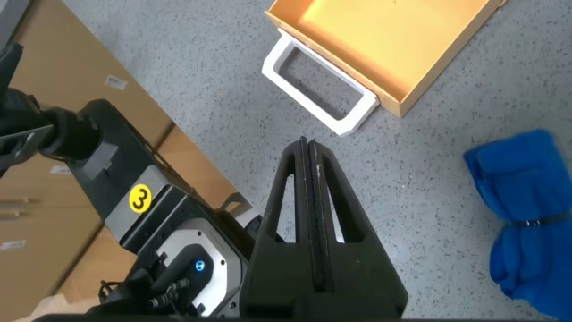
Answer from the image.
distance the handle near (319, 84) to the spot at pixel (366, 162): 11.8 cm
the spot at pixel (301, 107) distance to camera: 38.0 cm
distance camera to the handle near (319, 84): 37.4 cm
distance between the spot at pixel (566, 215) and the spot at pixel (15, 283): 200.4 cm
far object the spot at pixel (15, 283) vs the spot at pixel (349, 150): the spot at pixel (15, 283)
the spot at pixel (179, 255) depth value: 46.2 cm
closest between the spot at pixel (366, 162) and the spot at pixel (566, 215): the spot at pixel (566, 215)
